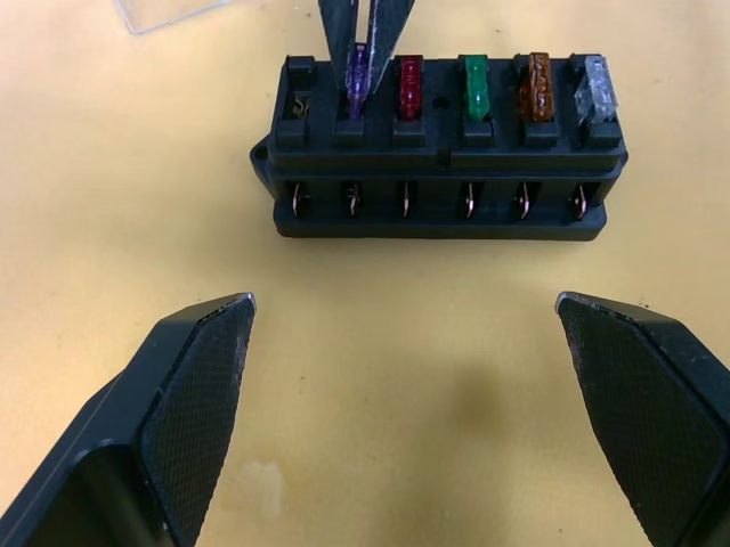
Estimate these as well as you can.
> For this image, determine the depth of the surface at (23, 378). Report lengths in centimeters.
12.0 cm
> Compute the depth of the surface at (412, 478) in camera coordinates. Report lengths in centimeters.
10.5 cm
> How much depth separates the surface at (472, 403) from the surface at (165, 248), in centimeters?
2.4 cm
> distance from camera to the surface at (484, 213), in centimeters?
12.3 cm
> Compared with the surface at (495, 86), is the surface at (689, 432) closer to the camera? Write 1 for yes and 0 for no.
1
